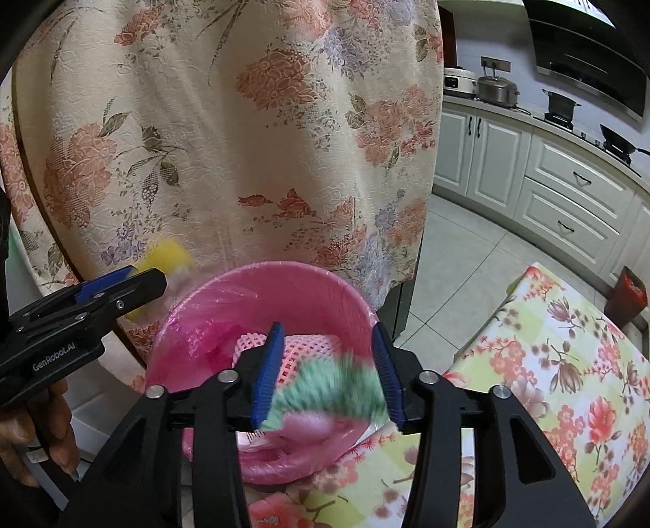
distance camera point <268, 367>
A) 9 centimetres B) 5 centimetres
A
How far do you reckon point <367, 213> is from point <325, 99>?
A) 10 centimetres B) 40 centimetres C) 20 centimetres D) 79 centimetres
C
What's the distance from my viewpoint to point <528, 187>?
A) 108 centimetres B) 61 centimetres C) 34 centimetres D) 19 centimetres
A
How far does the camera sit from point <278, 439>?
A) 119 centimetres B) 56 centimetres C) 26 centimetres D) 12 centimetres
C
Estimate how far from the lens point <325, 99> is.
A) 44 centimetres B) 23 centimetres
B
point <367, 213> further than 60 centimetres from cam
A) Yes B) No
B
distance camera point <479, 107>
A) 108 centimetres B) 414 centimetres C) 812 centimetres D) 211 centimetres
A
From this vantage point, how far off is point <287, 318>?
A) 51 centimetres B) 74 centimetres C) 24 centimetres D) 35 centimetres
D
